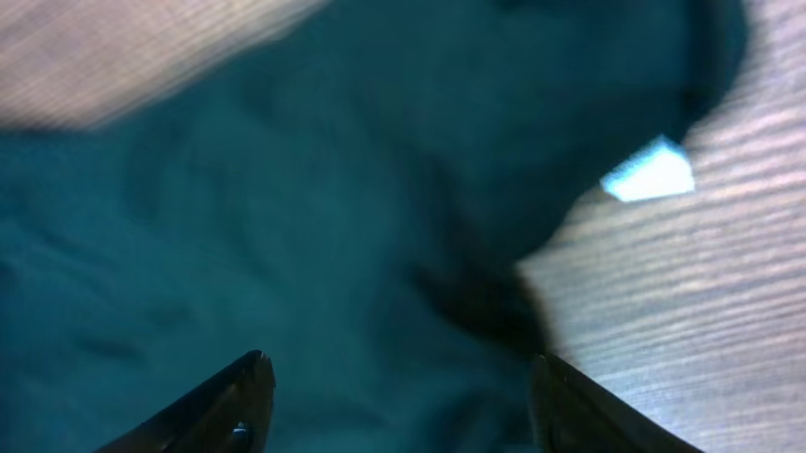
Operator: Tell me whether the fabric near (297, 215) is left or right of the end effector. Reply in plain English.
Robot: To reach the fabric near (297, 215), the hand has to go left.
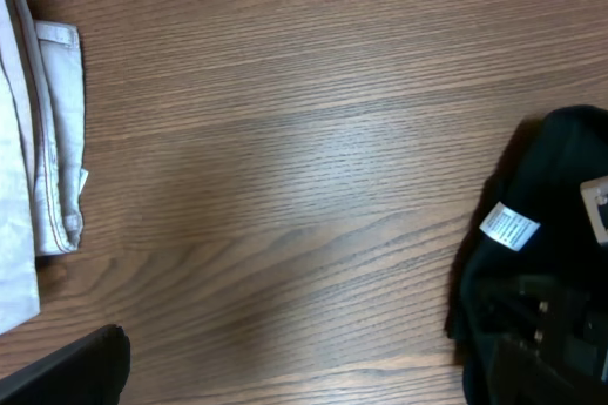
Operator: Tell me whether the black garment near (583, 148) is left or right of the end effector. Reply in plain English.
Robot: To reach the black garment near (583, 148), the hand has to go right.
